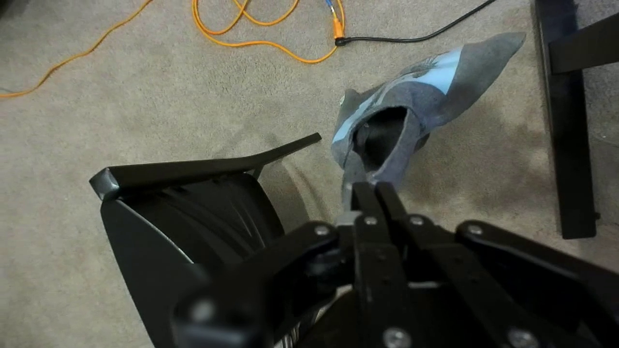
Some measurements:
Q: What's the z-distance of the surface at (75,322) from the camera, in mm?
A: 1617 millimetres
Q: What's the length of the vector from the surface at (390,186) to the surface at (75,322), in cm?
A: 195.0 centimetres
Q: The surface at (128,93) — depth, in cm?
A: 132.0 centimetres
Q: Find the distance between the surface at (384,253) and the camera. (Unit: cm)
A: 10.1 centimetres
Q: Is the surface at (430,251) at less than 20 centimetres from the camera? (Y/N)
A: Y
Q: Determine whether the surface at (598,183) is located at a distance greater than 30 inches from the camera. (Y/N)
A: Y
